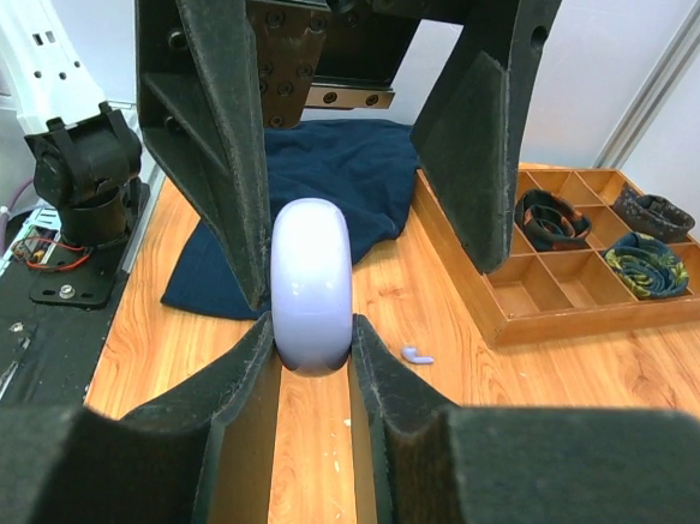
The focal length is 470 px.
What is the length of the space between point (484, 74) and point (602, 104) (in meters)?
0.741

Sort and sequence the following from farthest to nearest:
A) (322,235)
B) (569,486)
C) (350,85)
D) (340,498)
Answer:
(340,498)
(350,85)
(322,235)
(569,486)

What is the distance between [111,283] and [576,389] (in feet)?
1.593

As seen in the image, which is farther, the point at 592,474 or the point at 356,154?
the point at 356,154

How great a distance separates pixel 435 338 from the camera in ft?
1.622

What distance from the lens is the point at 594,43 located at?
704 mm

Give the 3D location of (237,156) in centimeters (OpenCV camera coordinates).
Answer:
(-2.9, -2.7, 11.9)

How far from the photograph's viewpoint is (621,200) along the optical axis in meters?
0.637

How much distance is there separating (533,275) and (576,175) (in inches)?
9.58

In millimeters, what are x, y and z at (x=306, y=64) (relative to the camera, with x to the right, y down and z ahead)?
(-15, -69, 162)

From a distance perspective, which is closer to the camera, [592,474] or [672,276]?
[592,474]

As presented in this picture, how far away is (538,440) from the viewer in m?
0.033

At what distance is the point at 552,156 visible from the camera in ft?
2.754

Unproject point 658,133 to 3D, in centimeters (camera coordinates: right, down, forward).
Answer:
(48.9, -20.4, 74.9)

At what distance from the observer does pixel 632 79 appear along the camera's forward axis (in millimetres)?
748

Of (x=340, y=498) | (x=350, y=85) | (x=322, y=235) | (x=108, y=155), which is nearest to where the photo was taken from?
(x=322, y=235)

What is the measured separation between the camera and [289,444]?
0.386m

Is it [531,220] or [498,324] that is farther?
[531,220]

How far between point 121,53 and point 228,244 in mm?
671

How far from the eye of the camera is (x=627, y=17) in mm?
681

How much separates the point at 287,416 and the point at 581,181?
55.3cm

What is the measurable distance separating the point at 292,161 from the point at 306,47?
51.5 cm

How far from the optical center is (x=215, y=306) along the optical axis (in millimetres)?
464
